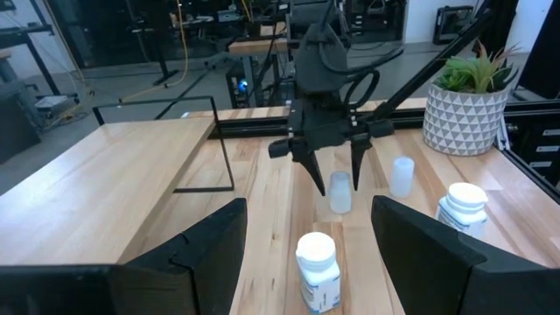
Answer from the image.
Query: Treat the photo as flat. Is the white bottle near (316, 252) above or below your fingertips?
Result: below
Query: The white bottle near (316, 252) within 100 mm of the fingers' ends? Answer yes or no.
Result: no
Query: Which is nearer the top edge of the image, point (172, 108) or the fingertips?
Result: point (172, 108)
